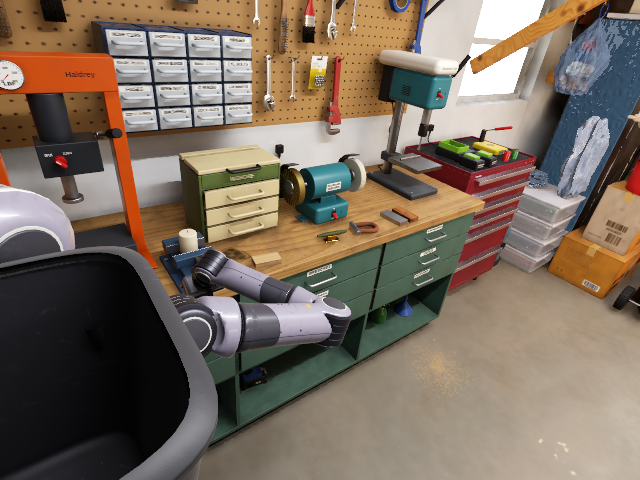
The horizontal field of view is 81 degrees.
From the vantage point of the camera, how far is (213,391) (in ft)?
0.752

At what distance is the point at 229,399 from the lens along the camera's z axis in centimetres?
152.4

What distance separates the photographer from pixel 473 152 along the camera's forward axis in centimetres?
211.0

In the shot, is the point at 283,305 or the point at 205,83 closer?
the point at 283,305

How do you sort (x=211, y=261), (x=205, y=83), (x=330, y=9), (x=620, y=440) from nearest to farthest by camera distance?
(x=211, y=261) → (x=205, y=83) → (x=330, y=9) → (x=620, y=440)

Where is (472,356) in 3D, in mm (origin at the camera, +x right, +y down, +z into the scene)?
(874, 668, 2151)

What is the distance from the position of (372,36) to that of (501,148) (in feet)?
3.527

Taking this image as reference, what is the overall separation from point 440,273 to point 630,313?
67.79 inches

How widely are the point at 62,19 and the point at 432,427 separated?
81.09 inches

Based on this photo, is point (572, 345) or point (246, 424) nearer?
point (246, 424)

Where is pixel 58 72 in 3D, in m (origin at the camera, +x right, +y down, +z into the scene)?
(-0.608, -0.389, 0.872)

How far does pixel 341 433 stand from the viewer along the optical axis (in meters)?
1.684

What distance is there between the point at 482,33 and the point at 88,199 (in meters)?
2.410

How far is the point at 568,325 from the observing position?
2461 millimetres

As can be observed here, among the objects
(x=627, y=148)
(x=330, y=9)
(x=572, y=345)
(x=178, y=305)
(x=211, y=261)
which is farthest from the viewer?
(x=627, y=148)

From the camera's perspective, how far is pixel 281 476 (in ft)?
4.943

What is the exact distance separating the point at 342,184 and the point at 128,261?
120.4 centimetres

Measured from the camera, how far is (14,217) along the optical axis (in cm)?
33.3

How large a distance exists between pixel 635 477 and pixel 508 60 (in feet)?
8.286

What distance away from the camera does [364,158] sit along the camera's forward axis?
2.091 meters

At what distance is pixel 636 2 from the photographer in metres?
2.301

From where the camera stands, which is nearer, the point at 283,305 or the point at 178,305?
the point at 178,305

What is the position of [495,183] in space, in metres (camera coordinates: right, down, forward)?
(0.992, -0.319, 2.120)
